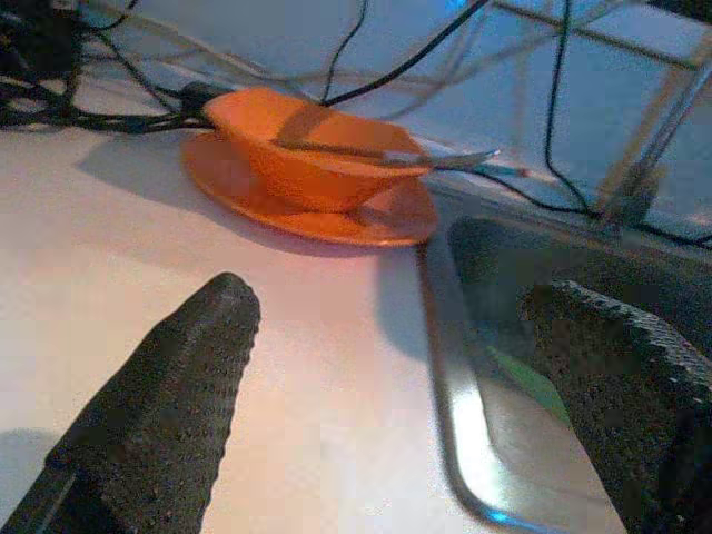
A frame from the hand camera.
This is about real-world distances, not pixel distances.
Next, the distance between pixel (646, 148) and pixel (534, 445). A rough figure will do.
About 19 inches.
Given 10 inches, is the utensil @ (388, 157) nearer the camera than that? (Y/N)
N.
How far into the scene is pixel (534, 445), counting from the camera? A rough figure will do.
It's roughly 8 inches from the lens.
